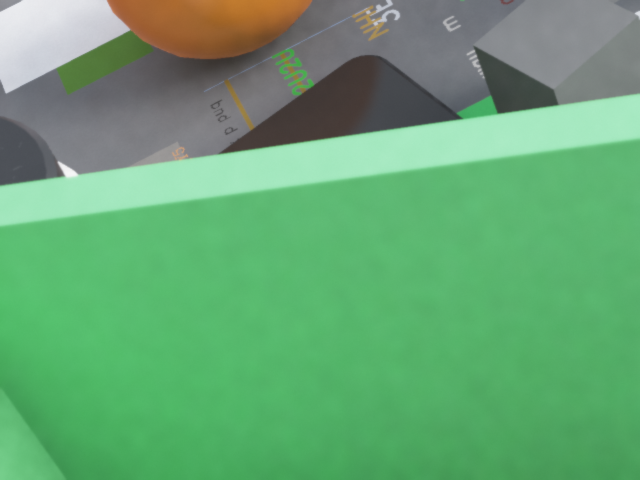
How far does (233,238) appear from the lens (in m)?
0.37

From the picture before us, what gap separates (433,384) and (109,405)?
7.1 cm

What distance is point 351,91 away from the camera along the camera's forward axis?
61.8 cm

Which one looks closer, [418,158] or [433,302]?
[418,158]

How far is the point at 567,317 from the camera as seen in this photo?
0.38 m

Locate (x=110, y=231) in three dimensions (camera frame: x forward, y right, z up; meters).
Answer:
(0.373, -0.040, 0.002)

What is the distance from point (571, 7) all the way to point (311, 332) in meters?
0.21

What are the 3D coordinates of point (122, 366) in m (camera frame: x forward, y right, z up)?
(0.405, -0.041, -0.026)

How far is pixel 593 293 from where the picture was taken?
0.37m

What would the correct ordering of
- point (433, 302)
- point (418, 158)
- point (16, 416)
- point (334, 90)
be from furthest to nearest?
point (334, 90)
point (16, 416)
point (433, 302)
point (418, 158)

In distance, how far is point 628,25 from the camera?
1.832 ft

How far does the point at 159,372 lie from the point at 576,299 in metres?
0.09

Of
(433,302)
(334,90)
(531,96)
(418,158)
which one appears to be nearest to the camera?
(418,158)

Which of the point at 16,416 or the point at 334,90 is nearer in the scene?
the point at 16,416

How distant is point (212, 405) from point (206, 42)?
9.46 inches

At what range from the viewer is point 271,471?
0.43 metres

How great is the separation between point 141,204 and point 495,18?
28.8 centimetres

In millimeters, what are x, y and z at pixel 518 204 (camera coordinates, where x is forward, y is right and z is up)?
(353, 36, 6)

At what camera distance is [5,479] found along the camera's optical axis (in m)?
0.41

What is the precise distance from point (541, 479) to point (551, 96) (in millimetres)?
166

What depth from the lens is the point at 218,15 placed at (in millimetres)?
620

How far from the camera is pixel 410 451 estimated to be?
41.6 cm
